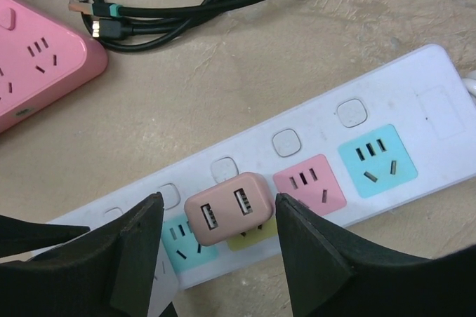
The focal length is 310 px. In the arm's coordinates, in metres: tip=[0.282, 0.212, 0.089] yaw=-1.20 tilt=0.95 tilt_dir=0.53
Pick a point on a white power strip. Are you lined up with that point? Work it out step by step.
White power strip: pixel (404, 106)
Spot straight below the gripper: (219, 207)
Offset right in the picture ≈ 0.098 m
Offset up in the picture ≈ 0.054 m
Picture right, in the arm's axes = (cos(yaw), sin(yaw)) = (cos(-1.20), sin(-1.20)) = (0.362, -0.932)
Picture up, in the arm's axes = (-sin(yaw), cos(yaw)) = (0.932, 0.362)
Move = offset right × picture right + offset up × picture up = 0.098 × (0.362, -0.932) + 0.054 × (0.932, 0.362) = (0.086, -0.072) m
Target = tip + move = (0.282, 0.212) + (0.086, -0.072) = (0.368, 0.140) m
Length of the move = √(0.086² + (-0.072)²) = 0.112 m
Lined up (within 0.02 m)? 0.112 ≥ 0.02, so no
